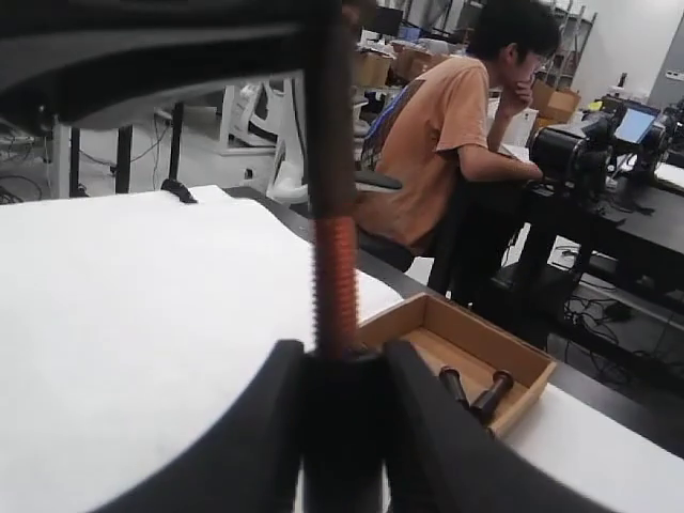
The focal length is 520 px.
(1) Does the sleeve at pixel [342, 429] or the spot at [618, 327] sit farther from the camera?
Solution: the spot at [618, 327]
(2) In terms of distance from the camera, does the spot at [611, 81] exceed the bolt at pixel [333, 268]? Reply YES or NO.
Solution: YES
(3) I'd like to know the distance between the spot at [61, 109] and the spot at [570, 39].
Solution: approximately 6.37 m
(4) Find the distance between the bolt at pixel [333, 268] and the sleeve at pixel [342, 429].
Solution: approximately 0.03 m
